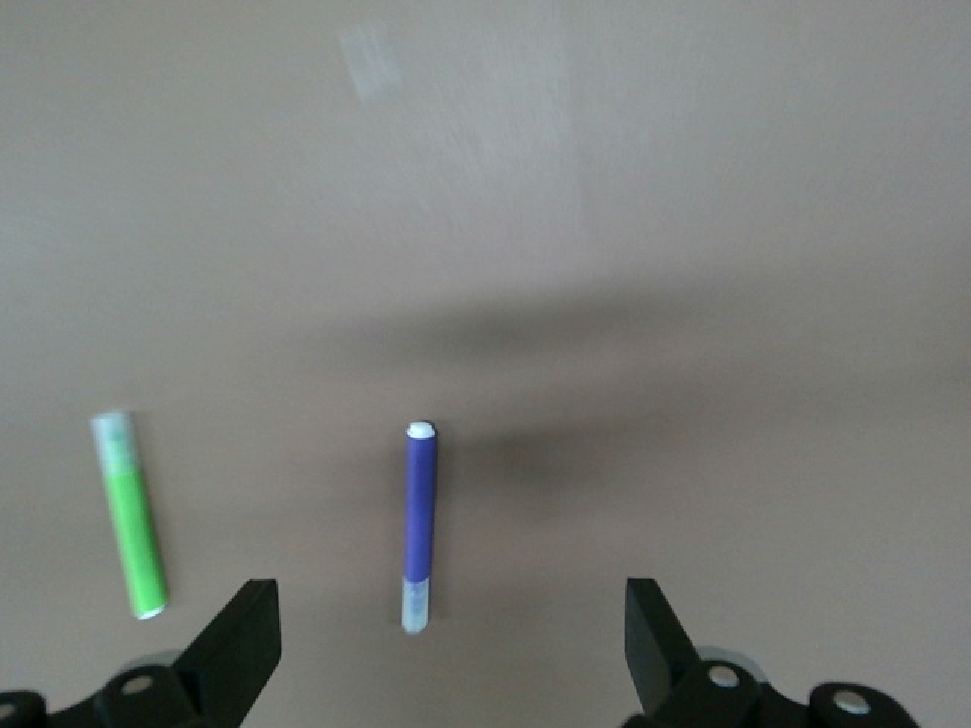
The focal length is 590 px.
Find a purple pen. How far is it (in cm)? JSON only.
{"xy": [422, 439], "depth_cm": 31.9}
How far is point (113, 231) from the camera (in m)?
0.30
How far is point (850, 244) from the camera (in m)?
0.29
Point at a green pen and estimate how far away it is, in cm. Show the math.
Location: (113, 428)
Edges: (110, 518), (149, 510)
Apparent size = sqrt((149 - 110)^2 + (518 - 510)^2) = 40 px
True size: about 2.2 cm
Distance = focal length * true size / apparent size = 590 * 2.2 / 40 = 32.5 cm
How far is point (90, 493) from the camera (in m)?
0.35
